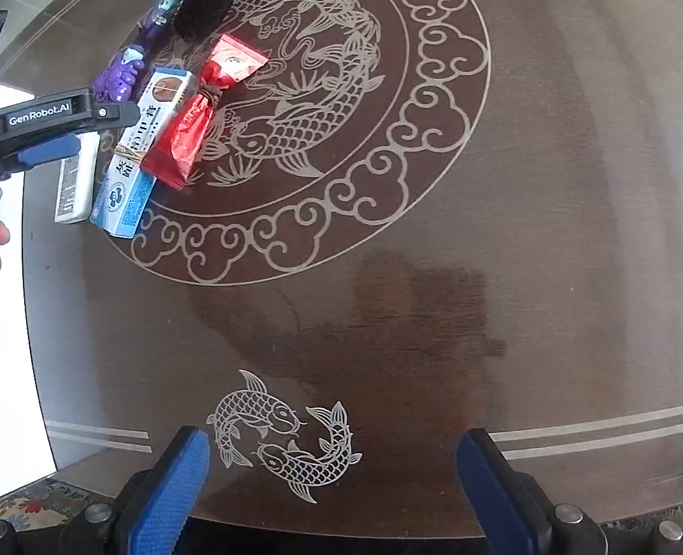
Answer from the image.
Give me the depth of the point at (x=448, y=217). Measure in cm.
The camera is 23.0 cm from the point at (x=448, y=217).
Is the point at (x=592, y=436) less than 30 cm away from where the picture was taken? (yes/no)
yes
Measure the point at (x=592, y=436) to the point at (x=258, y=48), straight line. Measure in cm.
About 36.7 cm.
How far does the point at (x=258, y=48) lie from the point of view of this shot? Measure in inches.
I'd estimate 10.6 in.
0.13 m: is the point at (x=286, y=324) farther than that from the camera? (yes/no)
yes
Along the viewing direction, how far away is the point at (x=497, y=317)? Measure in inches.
About 8.7 in.
